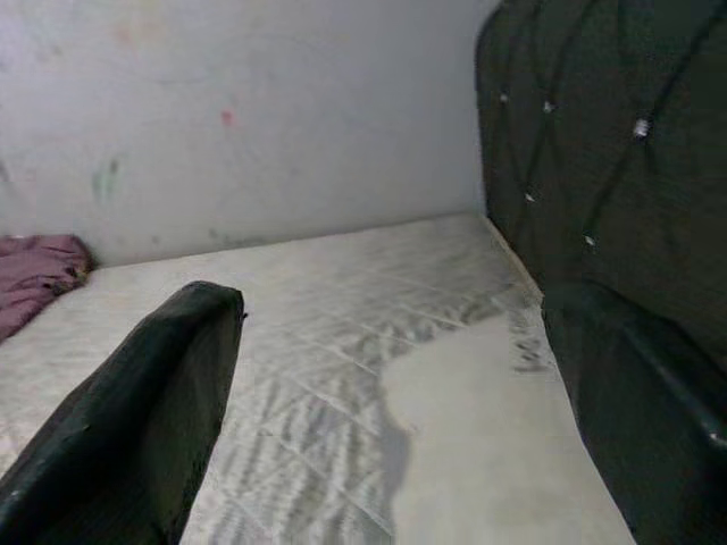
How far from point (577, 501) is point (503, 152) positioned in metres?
0.816

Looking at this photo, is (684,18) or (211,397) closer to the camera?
(211,397)

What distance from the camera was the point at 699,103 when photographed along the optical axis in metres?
0.384

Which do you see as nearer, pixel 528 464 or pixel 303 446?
pixel 528 464

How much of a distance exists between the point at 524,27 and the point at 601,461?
33.35 inches

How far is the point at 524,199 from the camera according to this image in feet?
2.940

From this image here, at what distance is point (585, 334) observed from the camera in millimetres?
86

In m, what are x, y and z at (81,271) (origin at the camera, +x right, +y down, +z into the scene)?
(-0.842, 0.009, 1.369)

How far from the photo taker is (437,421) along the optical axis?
442mm

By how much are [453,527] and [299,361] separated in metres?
0.501

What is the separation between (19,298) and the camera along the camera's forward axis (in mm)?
1236

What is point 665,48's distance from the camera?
419mm

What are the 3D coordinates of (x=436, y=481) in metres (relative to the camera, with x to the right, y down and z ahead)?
(0.060, 0.178, 0.385)

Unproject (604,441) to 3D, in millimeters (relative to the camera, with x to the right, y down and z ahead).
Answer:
(43, 31, 82)

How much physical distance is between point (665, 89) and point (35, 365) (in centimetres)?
116.3

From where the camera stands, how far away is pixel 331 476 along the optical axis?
0.576 m

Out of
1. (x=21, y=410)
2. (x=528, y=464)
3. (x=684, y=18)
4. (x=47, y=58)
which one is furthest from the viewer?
(x=47, y=58)

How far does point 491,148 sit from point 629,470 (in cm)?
110.2

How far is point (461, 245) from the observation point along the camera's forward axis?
111.1 cm

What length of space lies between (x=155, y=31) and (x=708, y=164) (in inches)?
49.90

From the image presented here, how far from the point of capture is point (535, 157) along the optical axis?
2.604ft

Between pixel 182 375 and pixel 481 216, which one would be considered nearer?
pixel 182 375

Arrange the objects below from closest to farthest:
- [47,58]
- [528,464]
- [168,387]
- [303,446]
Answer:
[168,387], [528,464], [303,446], [47,58]
